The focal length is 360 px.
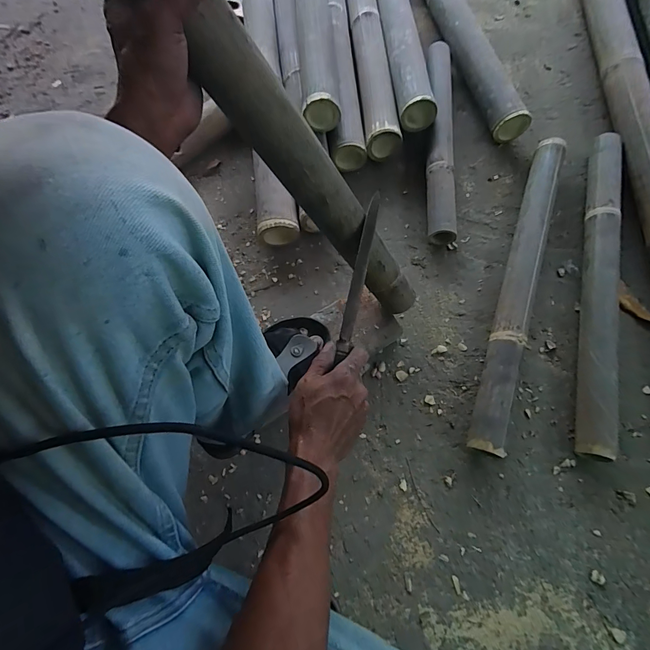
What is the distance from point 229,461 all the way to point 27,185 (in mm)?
596

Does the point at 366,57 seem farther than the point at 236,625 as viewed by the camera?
Yes

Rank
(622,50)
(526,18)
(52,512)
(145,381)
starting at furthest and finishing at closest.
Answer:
(526,18)
(622,50)
(52,512)
(145,381)

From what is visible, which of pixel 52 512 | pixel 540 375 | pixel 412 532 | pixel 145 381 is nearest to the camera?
pixel 145 381

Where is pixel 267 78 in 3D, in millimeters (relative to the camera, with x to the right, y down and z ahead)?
(-53, -229, 336)

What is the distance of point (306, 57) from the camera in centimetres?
81.2

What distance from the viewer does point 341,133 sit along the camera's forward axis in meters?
0.80

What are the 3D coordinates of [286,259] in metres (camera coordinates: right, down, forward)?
(-0.085, -0.143, 0.795)

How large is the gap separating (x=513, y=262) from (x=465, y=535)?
514mm

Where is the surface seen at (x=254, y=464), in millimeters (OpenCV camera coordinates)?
(-126, 250, 650)

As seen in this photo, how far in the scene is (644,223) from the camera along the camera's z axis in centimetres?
75.1

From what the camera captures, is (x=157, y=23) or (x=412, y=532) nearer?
(x=157, y=23)

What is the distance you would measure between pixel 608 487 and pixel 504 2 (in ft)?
4.41

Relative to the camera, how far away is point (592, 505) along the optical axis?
618 millimetres

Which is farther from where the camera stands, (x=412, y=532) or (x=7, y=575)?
(x=412, y=532)

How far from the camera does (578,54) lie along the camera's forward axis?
1.00m

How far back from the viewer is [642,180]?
77.5 cm

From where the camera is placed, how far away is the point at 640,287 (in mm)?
750

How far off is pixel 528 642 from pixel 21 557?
681 mm

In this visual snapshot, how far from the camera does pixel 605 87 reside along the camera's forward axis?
35.61 inches

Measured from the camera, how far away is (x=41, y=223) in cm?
14.1

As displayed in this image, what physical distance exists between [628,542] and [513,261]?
0.52m

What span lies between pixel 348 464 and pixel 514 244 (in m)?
0.56
